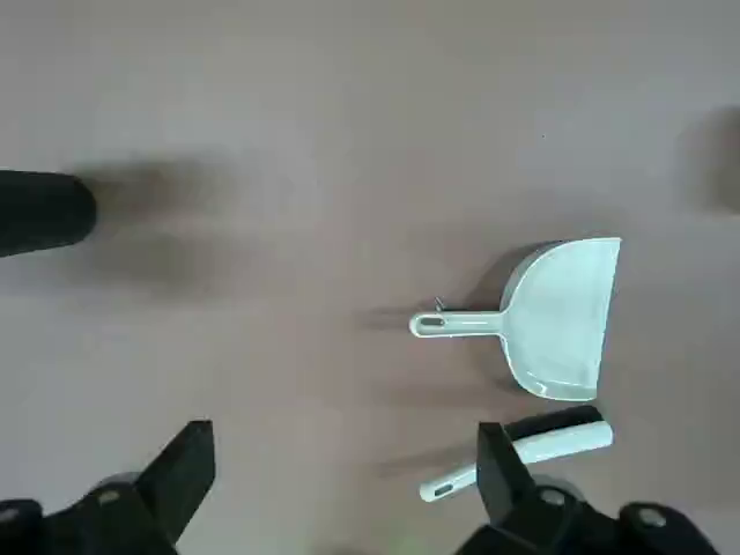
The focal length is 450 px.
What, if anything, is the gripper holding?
Nothing that can be seen
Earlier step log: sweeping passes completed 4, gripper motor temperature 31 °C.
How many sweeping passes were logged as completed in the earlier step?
4 passes
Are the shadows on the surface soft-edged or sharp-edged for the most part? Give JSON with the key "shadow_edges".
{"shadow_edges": "soft"}
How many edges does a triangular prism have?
Nine edges
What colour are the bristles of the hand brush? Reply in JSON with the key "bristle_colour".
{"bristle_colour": "black"}
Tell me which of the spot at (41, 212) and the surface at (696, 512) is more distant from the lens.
Checking the spot at (41, 212) against the surface at (696, 512), the farther from the camera turns out to be the surface at (696, 512).
